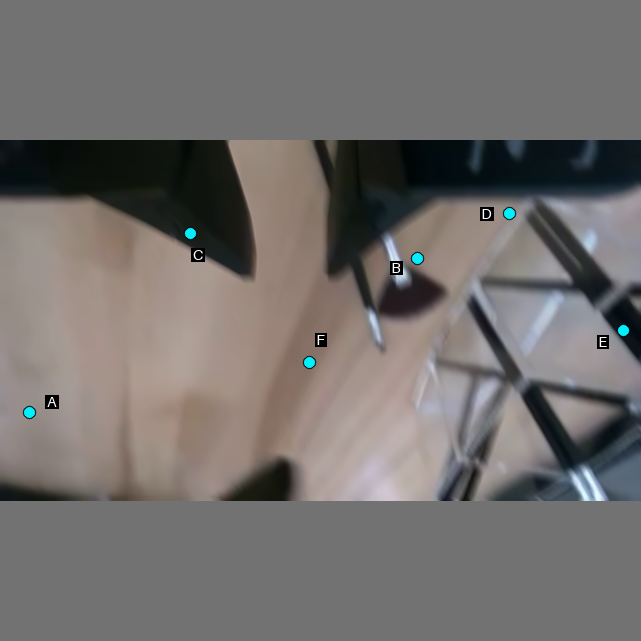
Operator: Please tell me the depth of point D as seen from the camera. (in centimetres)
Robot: 17.3
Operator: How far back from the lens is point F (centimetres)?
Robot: 24.6
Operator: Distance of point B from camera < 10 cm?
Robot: No.
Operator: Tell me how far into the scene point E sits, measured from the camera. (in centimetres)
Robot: 14.3
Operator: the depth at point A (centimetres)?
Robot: 30.4
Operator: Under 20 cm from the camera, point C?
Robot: Yes.
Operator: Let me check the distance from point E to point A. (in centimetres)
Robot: 44.7
